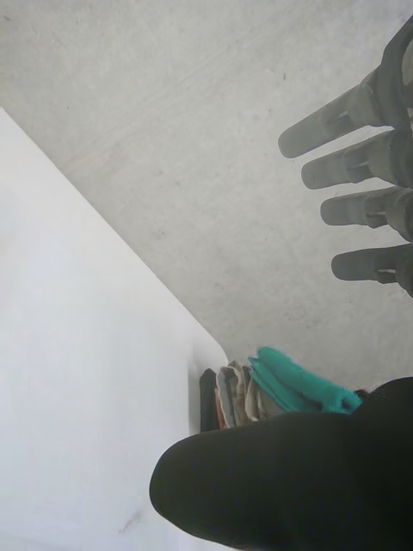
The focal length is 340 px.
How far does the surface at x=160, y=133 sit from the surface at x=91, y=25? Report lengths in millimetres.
Around 183 millimetres
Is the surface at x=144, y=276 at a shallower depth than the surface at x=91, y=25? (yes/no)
No
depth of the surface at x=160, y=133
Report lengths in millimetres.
Around 609 millimetres
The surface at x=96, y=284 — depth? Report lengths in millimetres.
Around 536 millimetres
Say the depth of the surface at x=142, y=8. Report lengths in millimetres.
Around 496 millimetres
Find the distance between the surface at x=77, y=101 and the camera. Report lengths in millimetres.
Around 561 millimetres
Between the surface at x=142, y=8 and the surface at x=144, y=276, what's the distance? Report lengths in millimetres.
Around 467 millimetres
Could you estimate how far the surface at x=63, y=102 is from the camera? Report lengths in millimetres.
Around 560 millimetres
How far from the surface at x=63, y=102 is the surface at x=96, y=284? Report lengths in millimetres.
Around 310 millimetres
